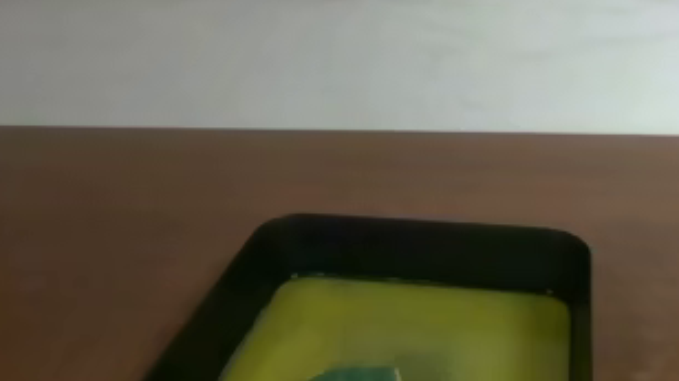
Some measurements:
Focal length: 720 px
So how far away from us is the spot at pixel (122,265) in this picture? Reply in plain English.
Maybe 47.6 cm.
So how far away from us is the spot at pixel (177,137) in this picture? Reply in plain English.
The spot at pixel (177,137) sits about 65.8 cm away.
I'd like to know which is nearer the camera: the spot at pixel (554,150) or the spot at pixel (658,294). Reply in plain English.
The spot at pixel (658,294), by the look of it.
Report the depth value at the spot at pixel (651,31). Reply in plain English.
Looks like 54.2 cm.
i need the depth for the spot at pixel (561,164)
Reply in plain English.
Estimated at 54.9 cm.
How far is the spot at pixel (658,294) located from the spot at pixel (115,172)? Reply in plain English.
My estimate is 42.1 cm.
